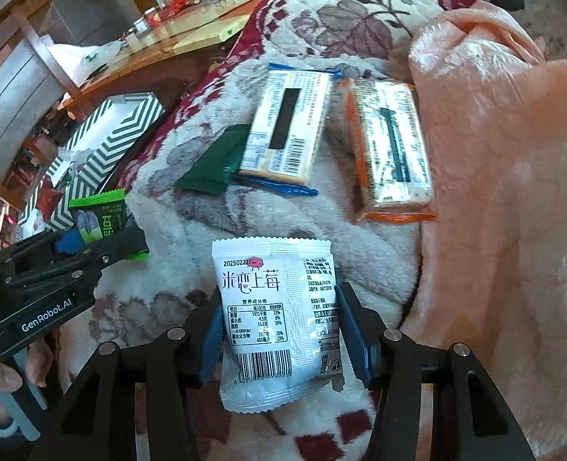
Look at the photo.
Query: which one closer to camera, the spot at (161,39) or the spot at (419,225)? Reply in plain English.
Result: The spot at (419,225) is closest.
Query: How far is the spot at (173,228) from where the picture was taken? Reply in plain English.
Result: Depth: 7.7 in.
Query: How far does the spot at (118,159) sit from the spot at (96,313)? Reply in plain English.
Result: Looks like 7.5 in.
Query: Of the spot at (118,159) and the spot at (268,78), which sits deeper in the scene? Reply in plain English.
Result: It's the spot at (118,159).
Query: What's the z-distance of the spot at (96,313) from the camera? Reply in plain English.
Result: The depth is 7.0 in.
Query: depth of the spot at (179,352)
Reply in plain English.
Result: 2.7 in from the camera.
